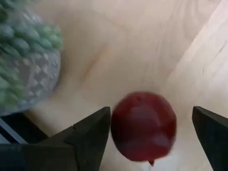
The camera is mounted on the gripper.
(1) Please report the left/right offset of the dark red fruit at column 144, row 126 from the gripper. Measure in centimetres.
Solution: Left 0.6 centimetres.
